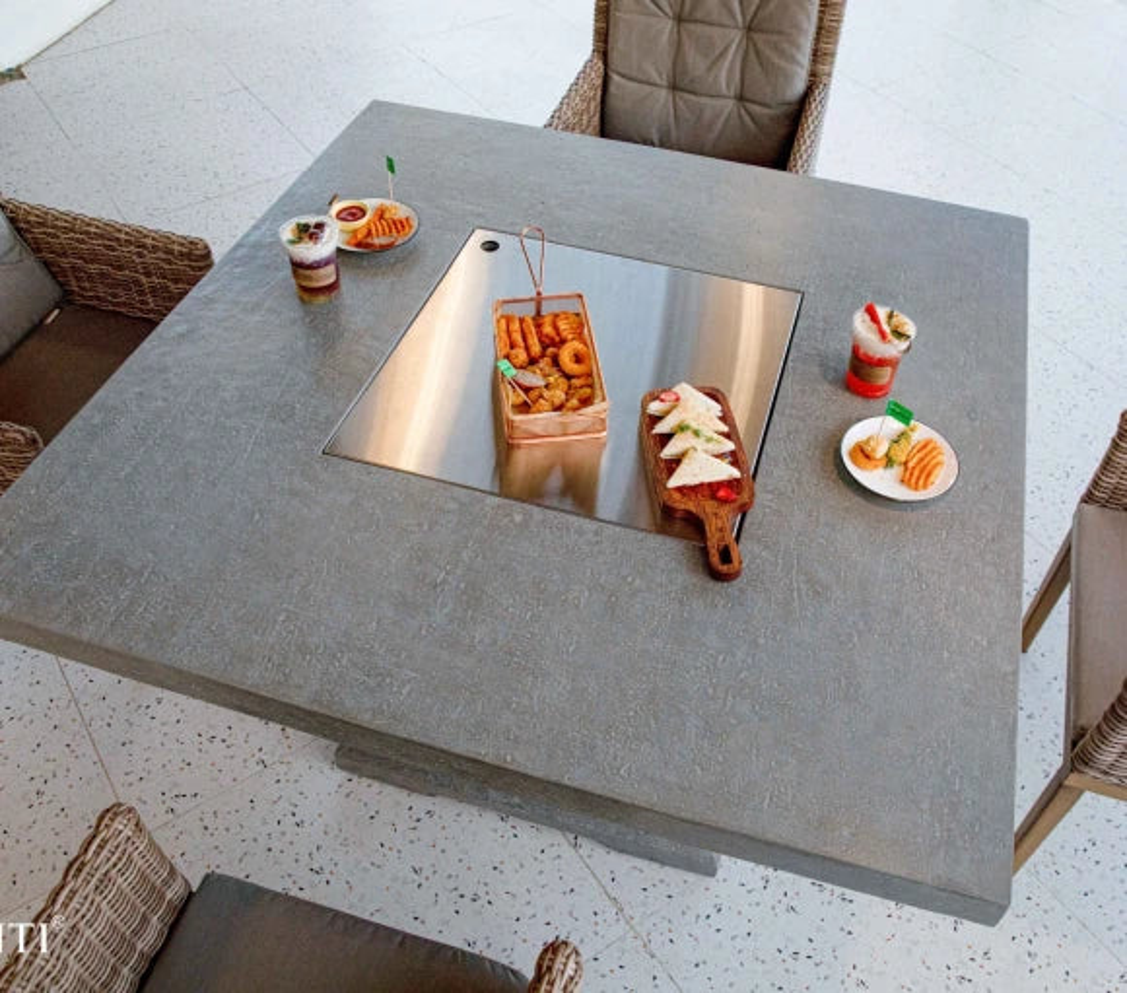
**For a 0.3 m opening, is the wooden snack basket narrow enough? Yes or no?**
yes

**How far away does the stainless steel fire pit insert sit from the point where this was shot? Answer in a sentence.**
Looking through the camera, the stainless steel fire pit insert is about 1.80 m away.

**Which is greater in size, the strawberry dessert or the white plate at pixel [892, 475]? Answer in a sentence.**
Measured along its longest side, the larger of the strawberry dessert and the white plate at pixel [892, 475] is the white plate.

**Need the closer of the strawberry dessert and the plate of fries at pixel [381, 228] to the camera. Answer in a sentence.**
Measured from the camera, the closer of the strawberry dessert and the plate of fries at pixel [381, 228] is the strawberry dessert.

